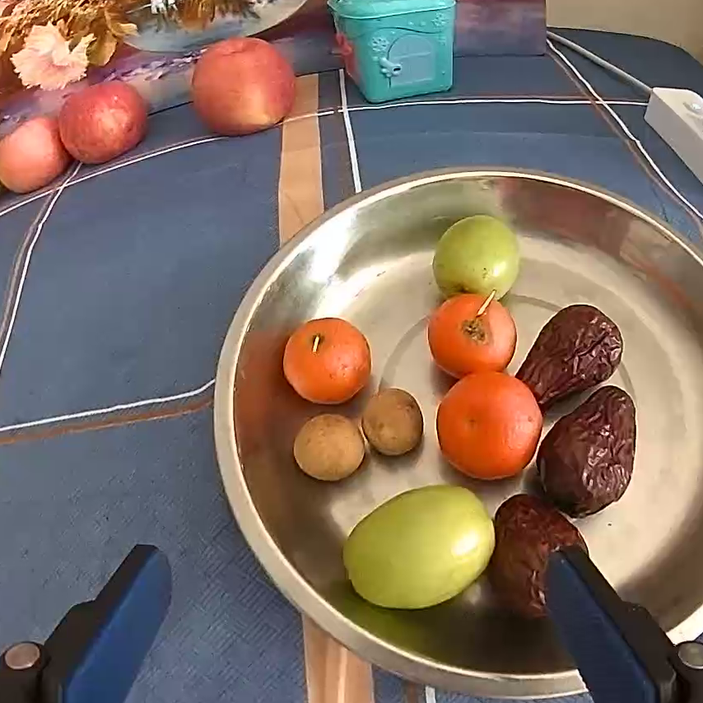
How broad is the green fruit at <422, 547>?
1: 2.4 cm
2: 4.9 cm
2
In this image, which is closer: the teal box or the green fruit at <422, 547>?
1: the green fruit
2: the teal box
1
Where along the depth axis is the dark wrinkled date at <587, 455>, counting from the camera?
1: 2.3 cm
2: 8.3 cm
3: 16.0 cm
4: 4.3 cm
3
